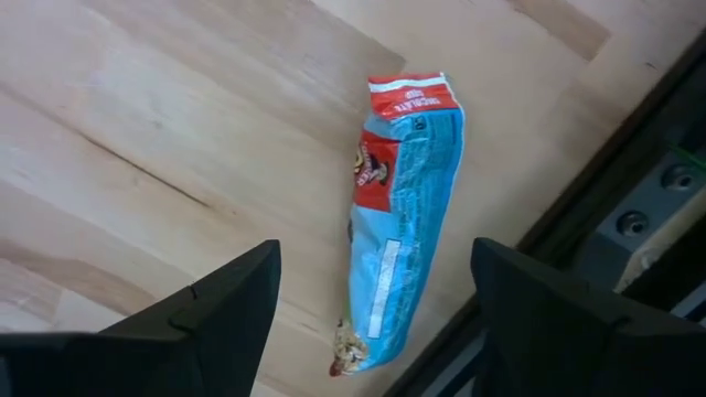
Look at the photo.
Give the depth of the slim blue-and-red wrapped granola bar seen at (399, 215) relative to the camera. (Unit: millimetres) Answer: 129
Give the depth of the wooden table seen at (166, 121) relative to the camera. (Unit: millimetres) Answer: 145
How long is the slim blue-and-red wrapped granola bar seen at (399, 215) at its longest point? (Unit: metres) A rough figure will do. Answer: 0.12
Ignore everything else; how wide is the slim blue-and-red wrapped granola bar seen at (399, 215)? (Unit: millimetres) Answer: 35
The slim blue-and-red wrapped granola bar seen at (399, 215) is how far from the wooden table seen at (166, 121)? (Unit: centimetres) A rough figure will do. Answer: 10
